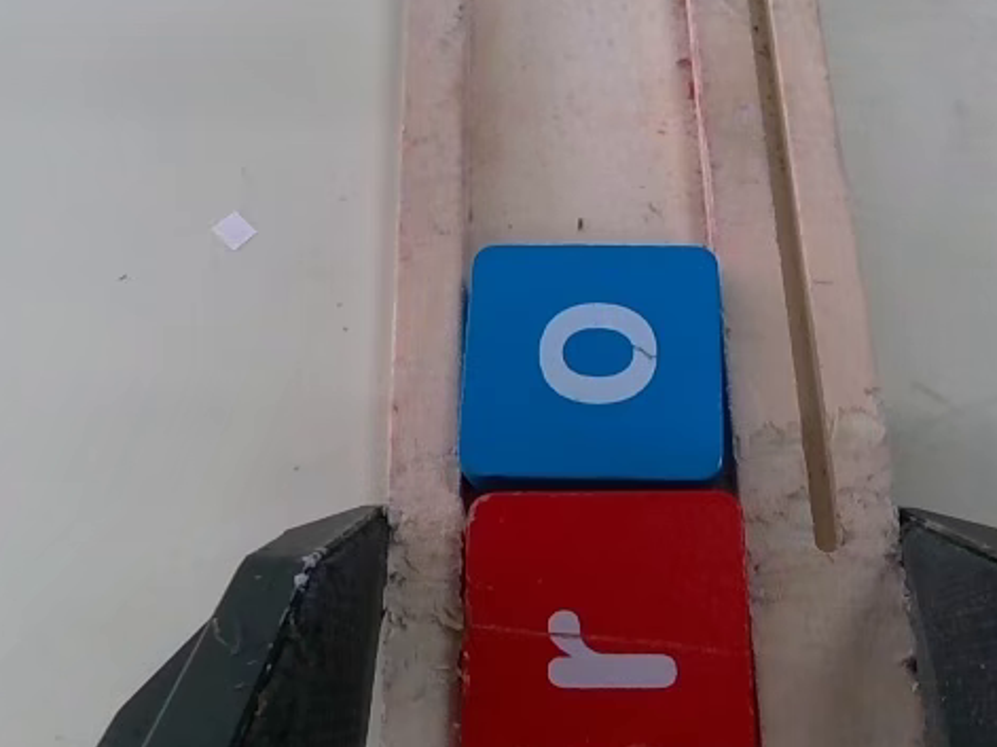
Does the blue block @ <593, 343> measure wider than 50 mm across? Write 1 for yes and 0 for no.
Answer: 0
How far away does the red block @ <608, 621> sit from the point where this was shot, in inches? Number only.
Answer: 3.6
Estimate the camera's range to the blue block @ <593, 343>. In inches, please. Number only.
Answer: 4.1
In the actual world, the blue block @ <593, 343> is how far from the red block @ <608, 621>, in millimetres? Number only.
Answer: 35
